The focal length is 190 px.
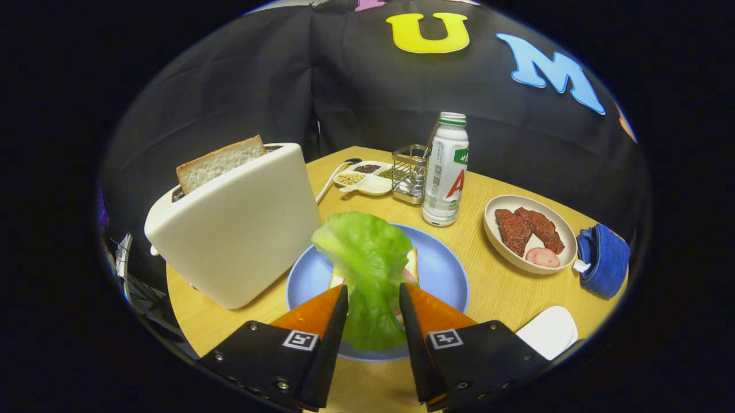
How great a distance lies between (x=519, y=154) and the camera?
15.32 inches

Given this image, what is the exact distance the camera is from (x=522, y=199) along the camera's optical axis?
302mm

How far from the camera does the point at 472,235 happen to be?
27.4cm

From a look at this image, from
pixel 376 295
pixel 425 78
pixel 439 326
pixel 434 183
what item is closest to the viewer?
pixel 439 326

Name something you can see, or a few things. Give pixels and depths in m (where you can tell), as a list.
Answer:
- blue plate (445, 269): 0.202 m
- white tray (548, 330)
- white bottle (445, 172): 0.247 m
- green lettuce leaf (367, 258)
- wire rack (409, 175)
- blue cloth (603, 258)

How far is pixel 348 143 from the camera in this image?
0.772 m

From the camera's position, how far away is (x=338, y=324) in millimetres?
89

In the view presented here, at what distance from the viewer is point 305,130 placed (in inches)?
30.77

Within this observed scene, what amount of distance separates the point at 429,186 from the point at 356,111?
568 millimetres

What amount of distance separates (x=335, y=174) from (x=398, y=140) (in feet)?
1.004

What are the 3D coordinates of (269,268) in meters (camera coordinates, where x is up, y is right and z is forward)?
(-0.087, -0.134, 0.200)

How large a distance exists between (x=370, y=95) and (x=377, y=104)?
0.054 metres

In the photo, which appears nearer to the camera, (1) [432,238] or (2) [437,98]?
(1) [432,238]

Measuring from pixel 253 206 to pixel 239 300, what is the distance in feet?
0.471

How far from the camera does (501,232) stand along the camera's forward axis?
0.259 m

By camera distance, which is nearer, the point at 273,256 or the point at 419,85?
the point at 273,256

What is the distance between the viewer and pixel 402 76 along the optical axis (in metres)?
0.456

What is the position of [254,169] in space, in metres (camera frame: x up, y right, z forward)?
(0.047, -0.120, 0.156)
